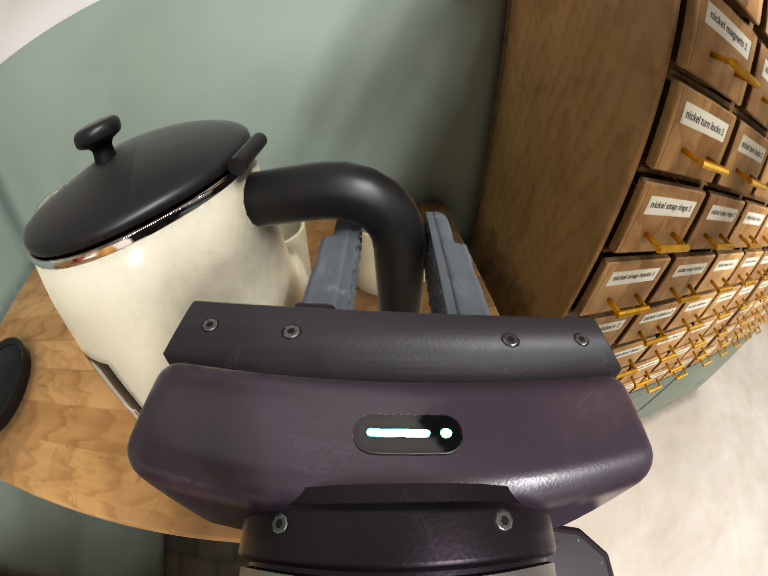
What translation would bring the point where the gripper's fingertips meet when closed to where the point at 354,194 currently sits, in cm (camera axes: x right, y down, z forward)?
(-1.5, -0.4, -4.2)

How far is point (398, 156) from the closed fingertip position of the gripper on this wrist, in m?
0.40

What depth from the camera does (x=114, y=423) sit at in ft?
0.88

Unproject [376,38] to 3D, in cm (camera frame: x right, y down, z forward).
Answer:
(-1.1, -35.1, 37.7)

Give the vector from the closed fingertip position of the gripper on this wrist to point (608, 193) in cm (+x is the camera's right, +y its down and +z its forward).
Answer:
(21.7, -6.3, 10.6)

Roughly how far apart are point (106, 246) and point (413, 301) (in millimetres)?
132

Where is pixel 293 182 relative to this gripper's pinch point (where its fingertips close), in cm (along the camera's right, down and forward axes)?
(-3.8, -1.0, -4.4)

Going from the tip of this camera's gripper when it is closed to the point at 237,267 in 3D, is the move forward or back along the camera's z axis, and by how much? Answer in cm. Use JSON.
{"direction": "back", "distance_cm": 4.1}

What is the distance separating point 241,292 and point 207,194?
4.3 centimetres

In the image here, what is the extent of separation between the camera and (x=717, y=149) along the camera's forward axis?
199mm

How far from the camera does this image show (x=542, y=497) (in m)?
0.05

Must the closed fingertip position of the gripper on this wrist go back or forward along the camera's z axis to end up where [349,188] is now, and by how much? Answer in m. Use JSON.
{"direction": "back", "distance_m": 0.043}

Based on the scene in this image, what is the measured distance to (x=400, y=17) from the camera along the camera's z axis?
357 mm

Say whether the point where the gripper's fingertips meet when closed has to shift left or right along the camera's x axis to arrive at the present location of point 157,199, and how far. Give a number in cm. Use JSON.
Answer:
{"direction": "left", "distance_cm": 7.5}

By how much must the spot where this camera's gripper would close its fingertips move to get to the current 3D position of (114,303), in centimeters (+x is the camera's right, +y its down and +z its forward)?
(-9.7, 3.5, -7.3)

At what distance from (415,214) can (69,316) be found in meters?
0.15

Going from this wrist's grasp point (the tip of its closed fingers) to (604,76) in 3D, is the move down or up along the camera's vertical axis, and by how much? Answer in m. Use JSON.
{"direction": "up", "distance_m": 0.177}

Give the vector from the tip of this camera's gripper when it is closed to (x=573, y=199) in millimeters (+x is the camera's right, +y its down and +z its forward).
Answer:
(210, -70, 164)

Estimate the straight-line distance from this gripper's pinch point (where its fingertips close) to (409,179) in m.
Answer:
0.42

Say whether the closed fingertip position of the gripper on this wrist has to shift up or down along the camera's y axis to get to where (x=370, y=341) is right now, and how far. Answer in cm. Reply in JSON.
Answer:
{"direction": "down", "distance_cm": 4.1}
